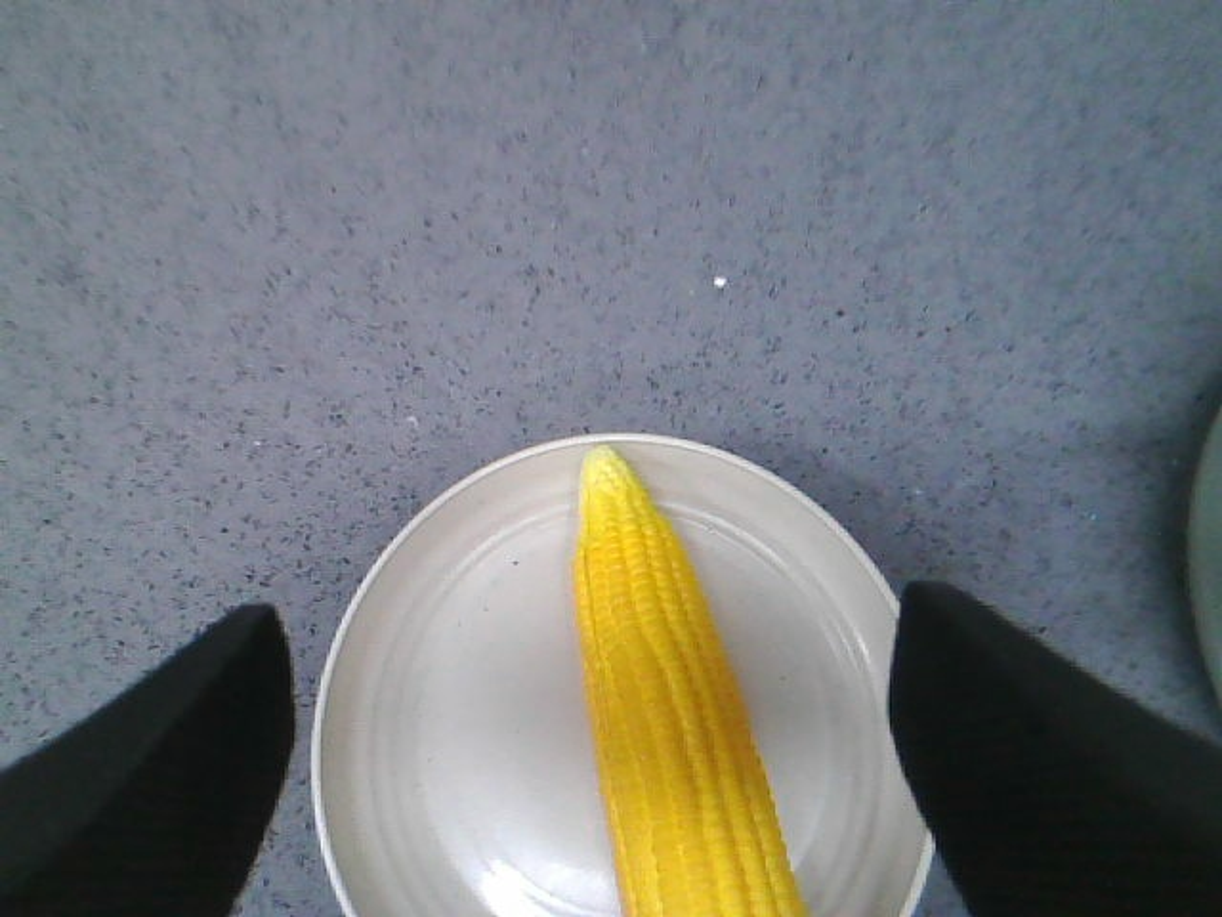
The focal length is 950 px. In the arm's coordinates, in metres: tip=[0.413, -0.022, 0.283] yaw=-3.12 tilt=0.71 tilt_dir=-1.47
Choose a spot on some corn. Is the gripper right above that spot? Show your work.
Corn: at (690, 807)
Where the gripper would land: (613, 706)
Error right in the picture ≈ 0.021 m
Error up in the picture ≈ -0.026 m
Picture right, in the arm's axes = (cos(yaw), sin(yaw)) = (cos(-3.12), sin(-3.12)) = (-1.000, -0.022)
Picture up, in the arm's axes = (-sin(yaw), cos(yaw)) = (0.022, -1.000)
Move = error right · picture right + error up · picture up = 0.021 · (-1.000, -0.022) + (-0.026) · (0.022, -1.000) = (-0.022, 0.026) m
Target = tip + move = (0.413, -0.022) + (-0.022, 0.026) = (0.391, 0.004) m
Distance to move = √((-0.022)² + 0.026²) = 0.034 m
Lined up (within 0.02 m)? 0.034 ≥ 0.02, so no
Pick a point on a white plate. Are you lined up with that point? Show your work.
White plate: at (455, 784)
Where the gripper would land: (613, 706)
Error right in the picture ≈ -0.053 m
Error up in the picture ≈ -0.023 m
Picture right, in the arm's axes = (cos(yaw), sin(yaw)) = (cos(-3.12), sin(-3.12)) = (-1.000, -0.022)
Picture up, in the arm's axes = (-sin(yaw), cos(yaw)) = (0.022, -1.000)
Move = error right · picture right + error up · picture up = -0.053 · (-1.000, -0.022) + (-0.023) · (0.022, -1.000) = (0.052, 0.024) m
Target = tip + move = (0.413, -0.022) + (0.052, 0.024) = (0.465, 0.002) m
Distance to move = √(0.052² + 0.024²) = 0.057 m
Lined up (within 0.02 m)? 0.057 ≥ 0.02, so no
